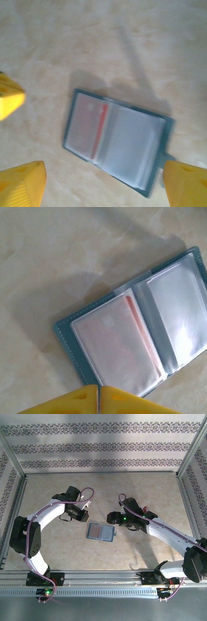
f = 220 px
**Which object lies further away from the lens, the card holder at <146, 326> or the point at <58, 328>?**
the card holder at <146, 326>

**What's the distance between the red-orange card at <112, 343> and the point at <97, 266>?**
2.7 inches

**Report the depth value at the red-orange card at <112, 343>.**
7.5 inches

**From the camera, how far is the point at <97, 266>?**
7.2 inches

